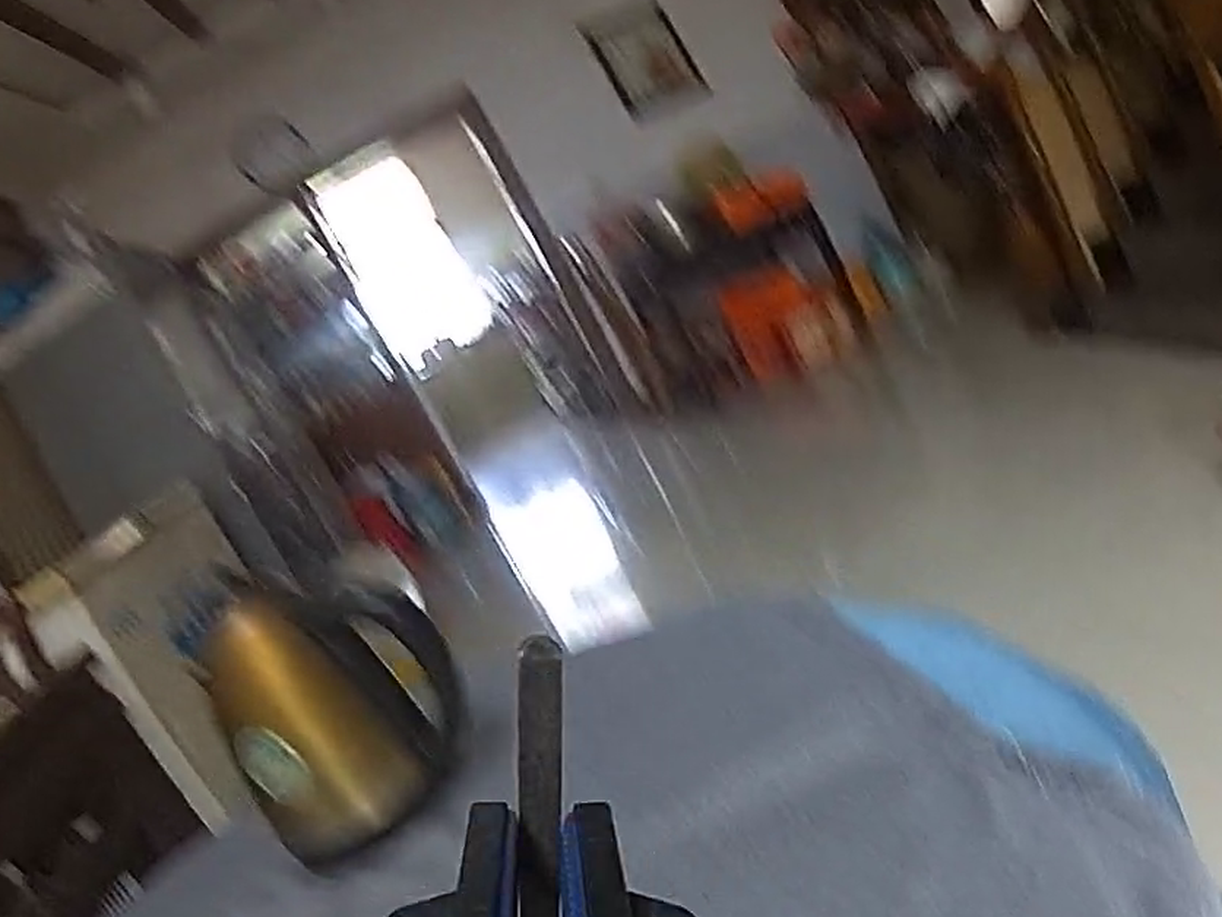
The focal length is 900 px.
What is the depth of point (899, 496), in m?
2.252
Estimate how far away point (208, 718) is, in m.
2.099
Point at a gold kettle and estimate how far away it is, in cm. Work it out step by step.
Pixel: (336, 698)
Edges: (289, 591), (398, 824)
Size in pixels = √((398 − 289)² + (824 − 591)²) = 257 px
True size ≈ 19.0 cm
Distance = focal length × true size ÷ size in pixels = 900 × 19.0 ÷ 257 = 66.5 cm
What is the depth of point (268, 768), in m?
0.637
